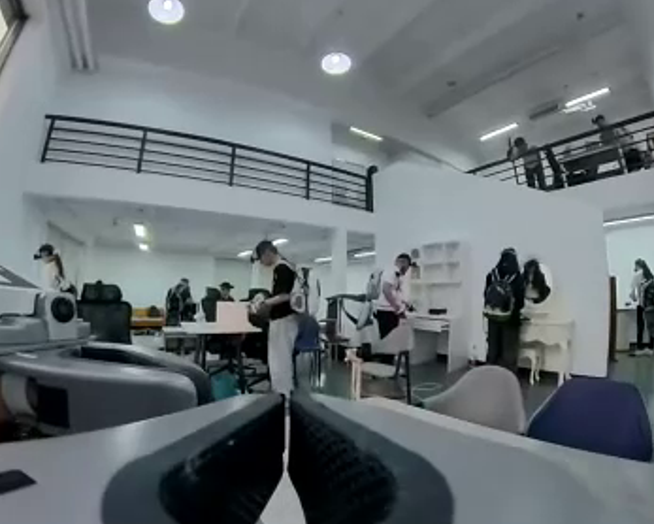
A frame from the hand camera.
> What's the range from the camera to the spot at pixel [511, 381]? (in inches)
roughly 42.3 in
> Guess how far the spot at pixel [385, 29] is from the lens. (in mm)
roughly 4514 mm
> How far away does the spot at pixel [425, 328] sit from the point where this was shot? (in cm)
roughly 393.4 cm
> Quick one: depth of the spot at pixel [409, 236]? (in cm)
roughly 502.3 cm
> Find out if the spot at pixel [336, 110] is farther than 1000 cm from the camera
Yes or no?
no
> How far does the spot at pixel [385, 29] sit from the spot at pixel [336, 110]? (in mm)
roughly 1898 mm
